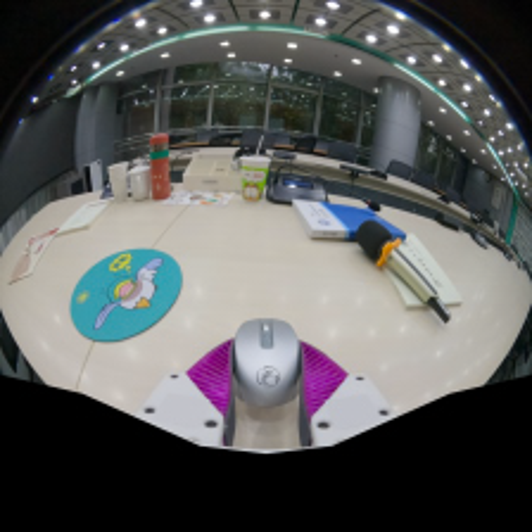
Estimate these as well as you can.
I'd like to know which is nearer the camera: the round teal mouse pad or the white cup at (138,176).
the round teal mouse pad

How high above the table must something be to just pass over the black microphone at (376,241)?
approx. 2.7 in

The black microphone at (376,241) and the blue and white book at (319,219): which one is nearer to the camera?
the black microphone

